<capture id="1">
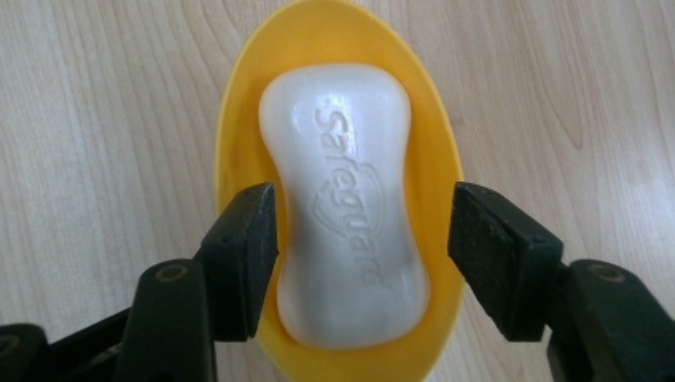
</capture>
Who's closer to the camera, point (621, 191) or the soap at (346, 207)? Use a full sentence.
Measured from the camera, the closer of point (621, 191) and the soap at (346, 207) is the soap at (346, 207).
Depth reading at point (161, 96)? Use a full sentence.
The distance from the camera to point (161, 96) is 15.7 cm.
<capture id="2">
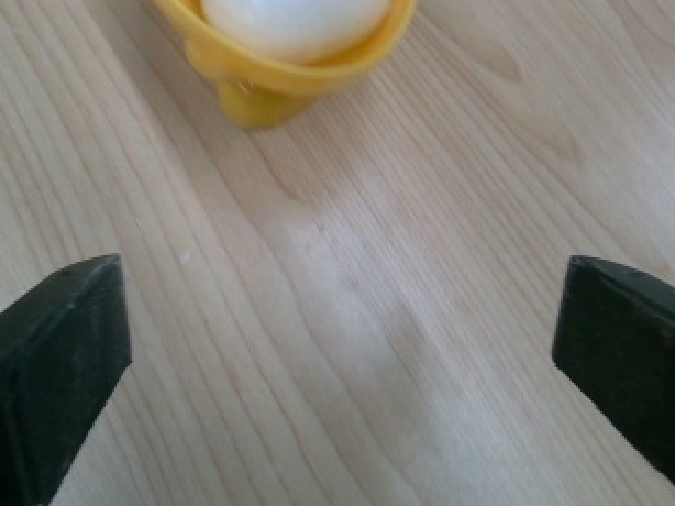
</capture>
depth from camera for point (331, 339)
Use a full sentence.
Point (331, 339) appears at a camera distance of 14.9 cm.
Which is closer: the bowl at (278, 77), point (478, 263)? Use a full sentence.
Looking at the bowl at (278, 77) and point (478, 263), what sits nearer the lens is the bowl at (278, 77).
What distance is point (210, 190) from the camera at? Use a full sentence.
Looking through the camera, point (210, 190) is about 15.6 cm away.
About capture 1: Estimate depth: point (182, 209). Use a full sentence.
The distance between the camera and point (182, 209) comes out to 15.4 cm.
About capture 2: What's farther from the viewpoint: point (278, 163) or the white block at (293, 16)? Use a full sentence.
Between point (278, 163) and the white block at (293, 16), the object deeper in the scene is point (278, 163).
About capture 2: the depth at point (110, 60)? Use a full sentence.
The distance between the camera and point (110, 60) comes out to 16.3 cm.
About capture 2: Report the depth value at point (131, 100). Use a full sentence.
The distance between the camera and point (131, 100) comes out to 16.0 cm.
